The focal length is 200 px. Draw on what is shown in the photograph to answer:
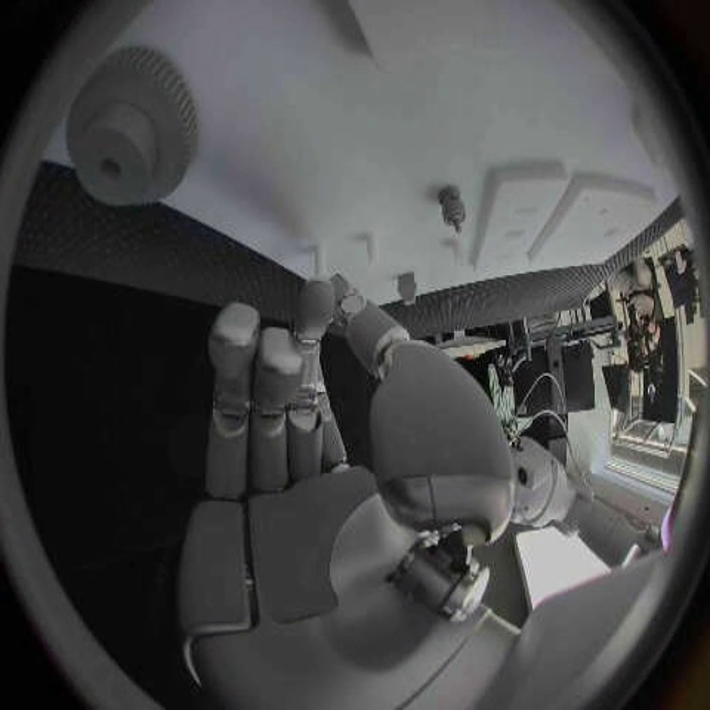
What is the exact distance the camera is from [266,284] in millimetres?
194

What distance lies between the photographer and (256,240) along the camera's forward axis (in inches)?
4.77

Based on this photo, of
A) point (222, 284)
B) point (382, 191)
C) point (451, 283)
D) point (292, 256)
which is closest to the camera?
point (382, 191)

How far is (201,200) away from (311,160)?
6.2 centimetres

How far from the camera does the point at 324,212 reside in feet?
0.356

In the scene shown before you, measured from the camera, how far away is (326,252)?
5.89 inches

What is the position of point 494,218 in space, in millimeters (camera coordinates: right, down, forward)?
(98, -73, 101)

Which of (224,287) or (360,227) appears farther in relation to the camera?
(224,287)

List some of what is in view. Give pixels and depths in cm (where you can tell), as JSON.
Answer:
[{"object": "toothed gear", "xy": [133, 124]}, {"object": "small peg", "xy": [448, 204], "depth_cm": 9.2}, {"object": "board", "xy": [370, 120]}]

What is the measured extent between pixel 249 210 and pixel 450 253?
0.165m

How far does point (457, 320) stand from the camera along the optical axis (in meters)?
0.453

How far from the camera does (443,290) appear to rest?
0.262 metres

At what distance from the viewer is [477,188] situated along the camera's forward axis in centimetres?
8.9

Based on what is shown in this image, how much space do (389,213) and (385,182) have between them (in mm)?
24

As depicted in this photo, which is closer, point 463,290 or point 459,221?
point 459,221

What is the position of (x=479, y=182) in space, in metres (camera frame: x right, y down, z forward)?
(0.075, -0.079, 0.084)

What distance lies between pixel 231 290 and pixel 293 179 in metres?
0.149

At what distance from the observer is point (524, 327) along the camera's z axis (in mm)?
823
